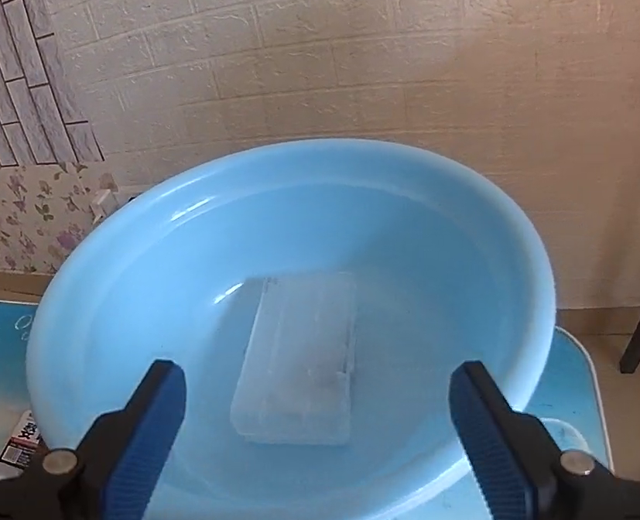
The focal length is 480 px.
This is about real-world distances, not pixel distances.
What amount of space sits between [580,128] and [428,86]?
240 millimetres

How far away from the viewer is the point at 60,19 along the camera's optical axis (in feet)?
2.22

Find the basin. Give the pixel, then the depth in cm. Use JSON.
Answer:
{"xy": [91, 308], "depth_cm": 24.6}

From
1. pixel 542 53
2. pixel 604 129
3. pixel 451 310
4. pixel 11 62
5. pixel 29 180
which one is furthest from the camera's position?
pixel 29 180

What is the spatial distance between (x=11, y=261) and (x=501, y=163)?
135.7 cm

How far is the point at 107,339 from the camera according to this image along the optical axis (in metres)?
0.25

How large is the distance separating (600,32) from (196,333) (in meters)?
0.62

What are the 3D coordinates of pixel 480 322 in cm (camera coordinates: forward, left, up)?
(22.6, -8.0, -3.1)

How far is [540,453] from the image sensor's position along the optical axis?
7.6 cm

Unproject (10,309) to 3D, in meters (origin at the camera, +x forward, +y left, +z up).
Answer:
(0.390, 0.300, -0.051)

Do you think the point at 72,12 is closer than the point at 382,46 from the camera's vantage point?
No

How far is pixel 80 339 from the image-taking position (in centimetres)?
22.6

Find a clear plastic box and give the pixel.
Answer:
(296, 366)

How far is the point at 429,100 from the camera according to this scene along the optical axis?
2.147ft

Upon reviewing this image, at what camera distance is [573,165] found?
65.6 cm

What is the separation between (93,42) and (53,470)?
2.729 ft

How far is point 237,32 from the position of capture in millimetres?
647

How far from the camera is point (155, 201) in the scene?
296 mm

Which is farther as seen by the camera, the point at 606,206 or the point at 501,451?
the point at 606,206
